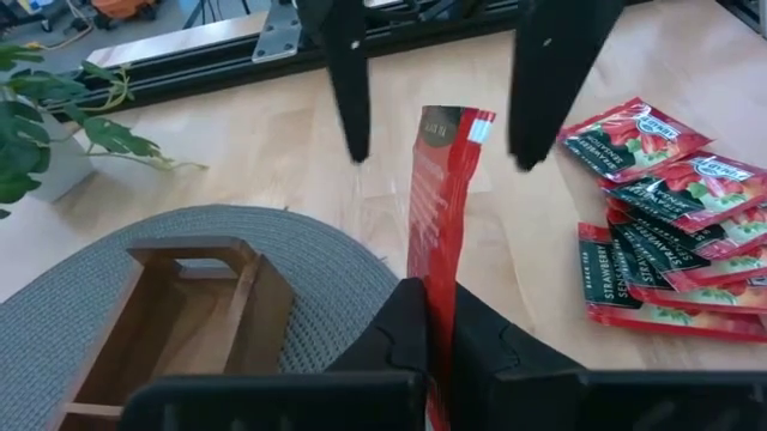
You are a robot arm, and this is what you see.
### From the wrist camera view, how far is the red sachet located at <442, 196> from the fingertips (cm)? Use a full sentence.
From the end effector fingertips to the red sachet located at <442, 196> it is 3.7 cm.

